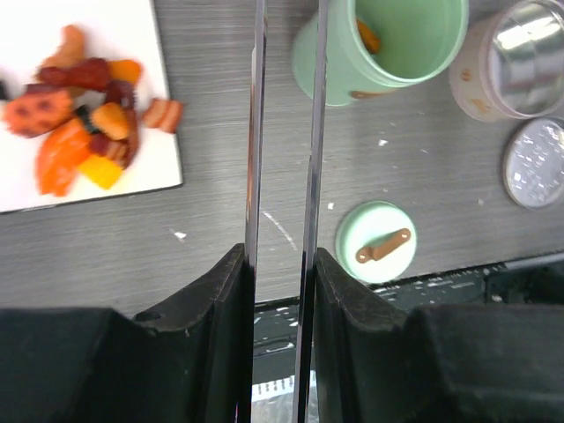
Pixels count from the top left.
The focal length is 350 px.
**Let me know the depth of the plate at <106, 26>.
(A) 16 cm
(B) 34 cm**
(B)

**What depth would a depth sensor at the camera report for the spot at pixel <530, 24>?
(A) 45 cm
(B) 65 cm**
(A)

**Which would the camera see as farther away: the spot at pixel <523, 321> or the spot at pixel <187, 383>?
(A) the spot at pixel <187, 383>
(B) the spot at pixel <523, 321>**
(A)

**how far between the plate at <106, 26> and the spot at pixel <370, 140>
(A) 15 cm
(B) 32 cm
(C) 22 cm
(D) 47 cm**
(B)

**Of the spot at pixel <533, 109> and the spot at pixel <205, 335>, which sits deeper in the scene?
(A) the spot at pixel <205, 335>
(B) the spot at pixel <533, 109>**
(B)

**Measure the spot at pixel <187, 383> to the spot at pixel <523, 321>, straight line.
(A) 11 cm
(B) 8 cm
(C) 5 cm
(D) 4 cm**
(C)

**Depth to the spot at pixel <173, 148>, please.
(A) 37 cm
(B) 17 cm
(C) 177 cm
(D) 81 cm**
(A)

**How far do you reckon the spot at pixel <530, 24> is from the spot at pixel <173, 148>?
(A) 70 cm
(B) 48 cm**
(B)

